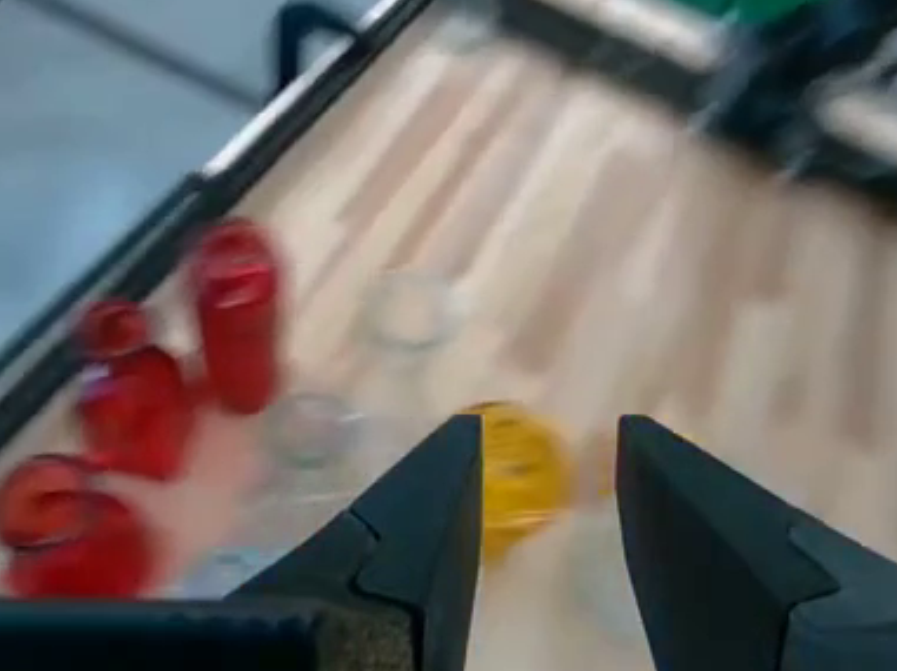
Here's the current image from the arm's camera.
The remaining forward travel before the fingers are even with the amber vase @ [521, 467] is 0.230 m.
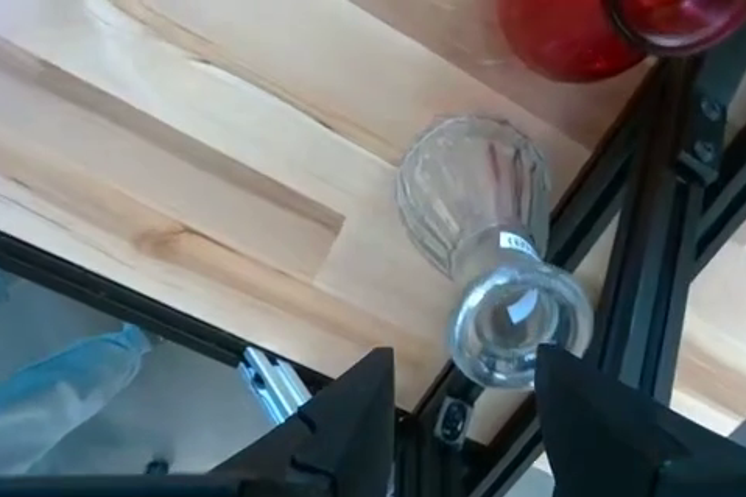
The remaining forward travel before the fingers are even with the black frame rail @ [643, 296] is 0.056 m.
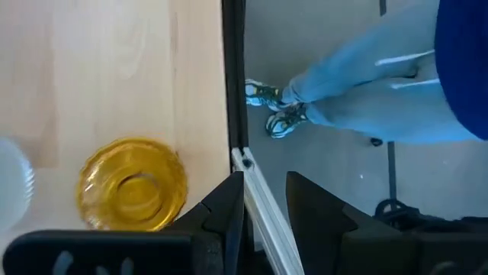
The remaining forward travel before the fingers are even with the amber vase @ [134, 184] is 0.022 m.
